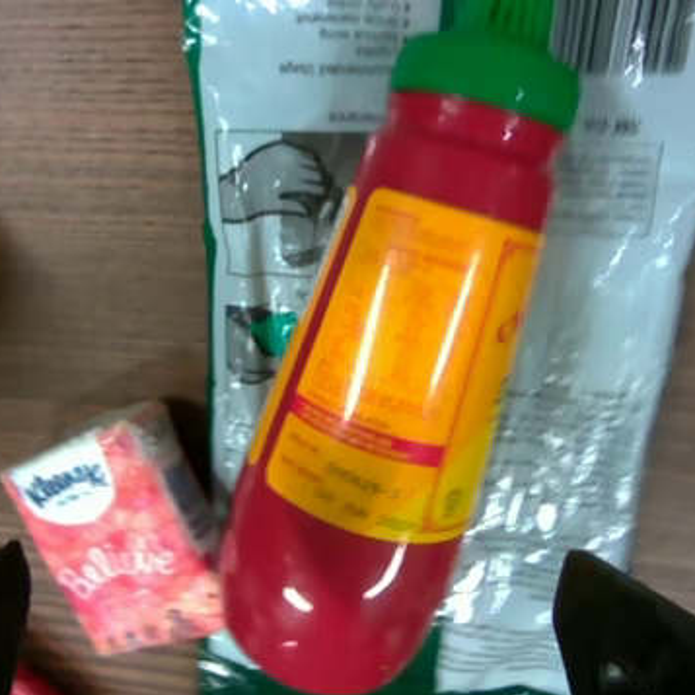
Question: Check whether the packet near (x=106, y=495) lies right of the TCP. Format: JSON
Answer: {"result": false}

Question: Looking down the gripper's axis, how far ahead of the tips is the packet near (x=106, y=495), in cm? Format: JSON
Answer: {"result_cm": 8}

